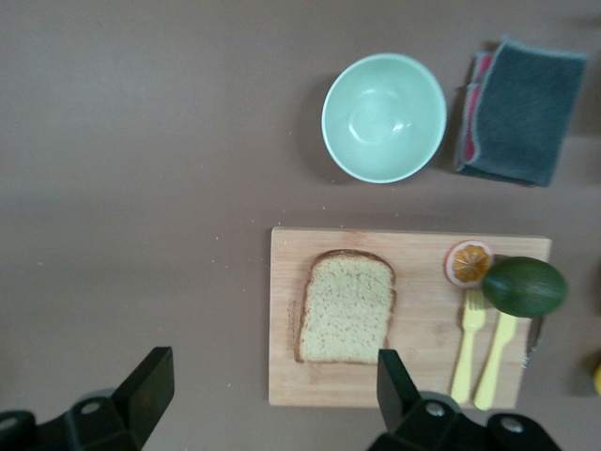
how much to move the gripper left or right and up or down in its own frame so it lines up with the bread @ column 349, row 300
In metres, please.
right by 0.067, down by 0.054

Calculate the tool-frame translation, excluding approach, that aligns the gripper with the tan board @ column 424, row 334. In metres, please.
right by 0.165, down by 0.106

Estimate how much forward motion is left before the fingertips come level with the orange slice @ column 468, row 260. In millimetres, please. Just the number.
257

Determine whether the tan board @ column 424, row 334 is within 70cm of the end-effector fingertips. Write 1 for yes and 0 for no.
1

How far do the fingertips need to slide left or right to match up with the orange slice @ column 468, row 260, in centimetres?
right by 20.6

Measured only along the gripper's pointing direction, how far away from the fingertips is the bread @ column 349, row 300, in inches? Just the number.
9.9

